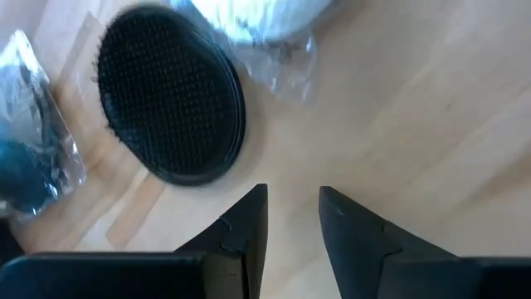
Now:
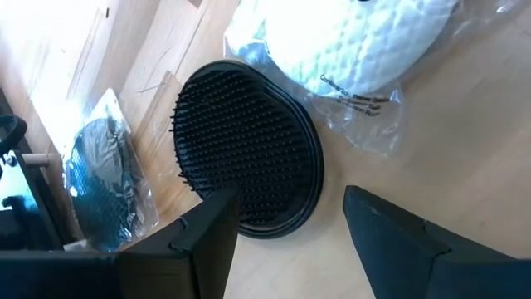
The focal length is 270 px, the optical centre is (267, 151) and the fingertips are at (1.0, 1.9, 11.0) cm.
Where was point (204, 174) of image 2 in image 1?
[132, 125]
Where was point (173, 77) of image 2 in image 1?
[96, 20]
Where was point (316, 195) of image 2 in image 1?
[238, 142]
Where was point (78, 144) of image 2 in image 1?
out of view
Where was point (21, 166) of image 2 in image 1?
out of view
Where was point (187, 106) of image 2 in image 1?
[110, 52]
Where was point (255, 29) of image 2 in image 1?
out of view
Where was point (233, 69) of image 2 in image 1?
[157, 12]
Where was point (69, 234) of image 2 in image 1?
out of view
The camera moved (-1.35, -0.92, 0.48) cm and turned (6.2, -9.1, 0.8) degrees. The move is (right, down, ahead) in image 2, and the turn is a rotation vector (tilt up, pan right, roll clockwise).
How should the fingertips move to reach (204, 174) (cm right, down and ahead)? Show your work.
In image 1: (132, 125)
Lens distortion: small
With the camera's turn undone = (132, 125) rotated by (-6.2, 9.1, -0.8) degrees = (182, 157)
Shift in x = 182 - 204 = -22 px
Pixels from centre = 182 - 267 = -85 px
Depth = (focal length * move right - pixels from centre * move ahead) / shift = (270 * (-1.35) - (-85) * 0.48) / (-22) = (-364.5 - (-40.8)) / (-22) = -323.7 / (-22) = 14.7 cm
Right of the camera = (x - centre x) * depth / focal length = (204 - 267) * 14.7 / 270 = -3.4 cm
Down from the camera = (y - centre y) * depth / focal length = (174 - 151) * 14.7 / 270 = 1.3 cm
Offset = (right, down, depth) - fingertips = (-3.4, 1.3, 14.7) - (1.0, 1.9, 11.0) = (-4.4, -0.6, 3.7) cm
Between the fingers? no
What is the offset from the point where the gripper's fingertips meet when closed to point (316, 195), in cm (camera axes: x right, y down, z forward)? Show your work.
In image 1: (238, 142)
Lens distortion: small
With the camera's turn undone = (238, 142) rotated by (-6.2, 9.1, -0.8) degrees = (281, 171)
Shift in x = 281 - 316 = -35 px
Pixels from centre = 281 - 267 = 14 px
Depth = (focal length * move right - pixels from centre * move ahead) / shift = (270 * (-1.35) - 14 * 0.48) / (-35) = (-364.5 - 6.72) / (-35) = -371.22 / (-35) = 10.6 cm
Right of the camera = (x - centre x) * depth / focal length = (316 - 267) * 10.6 / 270 = 1.9 cm
Down from the camera = (y - centre y) * depth / focal length = (195 - 151) * 10.6 / 270 = 1.7 cm
Offset = (right, down, depth) - fingertips = (1.9, 1.7, 10.6) - (1.0, 1.9, 11.0) = (0.9, -0.2, -0.4) cm
Between the fingers? yes
